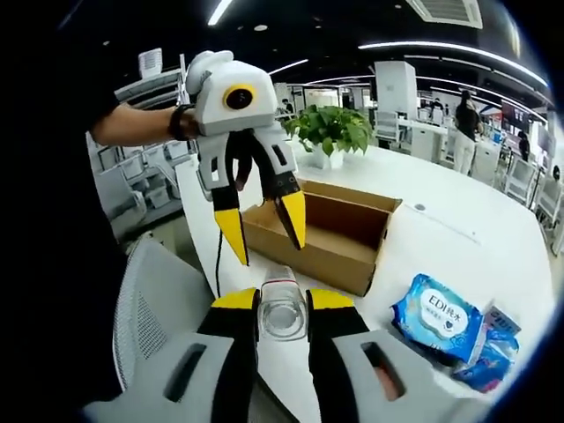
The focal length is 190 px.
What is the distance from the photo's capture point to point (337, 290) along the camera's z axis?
30.3 centimetres

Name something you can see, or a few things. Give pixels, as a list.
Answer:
- clear bottle (283, 315)

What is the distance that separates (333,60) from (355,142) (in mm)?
5207

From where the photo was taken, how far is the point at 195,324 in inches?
9.33

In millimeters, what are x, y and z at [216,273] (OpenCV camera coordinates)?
(-142, 140, 365)

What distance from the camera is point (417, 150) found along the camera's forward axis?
2380mm

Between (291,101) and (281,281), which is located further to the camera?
(291,101)

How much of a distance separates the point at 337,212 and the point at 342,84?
6.150 m

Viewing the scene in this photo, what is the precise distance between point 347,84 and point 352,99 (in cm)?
53.8

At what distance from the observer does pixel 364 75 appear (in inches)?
160.98

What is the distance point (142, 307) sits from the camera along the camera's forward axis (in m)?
0.166

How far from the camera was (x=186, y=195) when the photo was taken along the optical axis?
0.783 metres

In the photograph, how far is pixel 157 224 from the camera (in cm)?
214.1

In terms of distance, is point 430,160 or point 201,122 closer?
point 201,122

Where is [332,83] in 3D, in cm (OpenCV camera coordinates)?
(161.1, -404.9, 486.0)

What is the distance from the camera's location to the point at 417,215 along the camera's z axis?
17.49 inches

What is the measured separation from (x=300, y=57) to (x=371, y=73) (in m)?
2.125

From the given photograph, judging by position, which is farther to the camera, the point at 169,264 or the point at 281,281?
the point at 169,264
